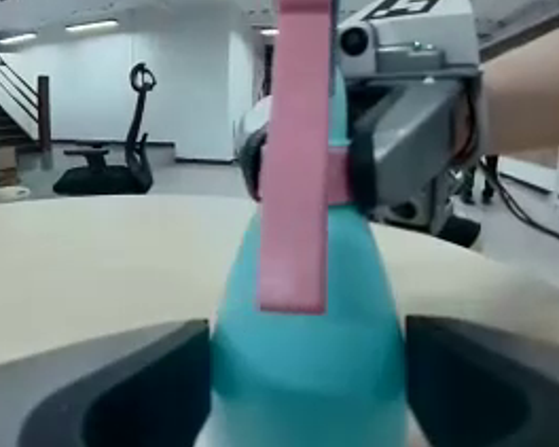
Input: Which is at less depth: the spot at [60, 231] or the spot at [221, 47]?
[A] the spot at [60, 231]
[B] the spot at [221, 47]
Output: A
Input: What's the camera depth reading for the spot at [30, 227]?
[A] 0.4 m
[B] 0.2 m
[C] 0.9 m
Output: A
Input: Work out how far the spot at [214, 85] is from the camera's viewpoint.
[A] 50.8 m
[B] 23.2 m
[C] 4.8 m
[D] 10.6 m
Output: C
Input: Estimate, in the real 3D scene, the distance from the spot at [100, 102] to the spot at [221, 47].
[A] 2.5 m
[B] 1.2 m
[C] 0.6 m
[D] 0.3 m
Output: A
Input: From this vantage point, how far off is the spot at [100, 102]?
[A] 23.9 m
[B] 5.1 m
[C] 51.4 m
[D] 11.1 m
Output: B
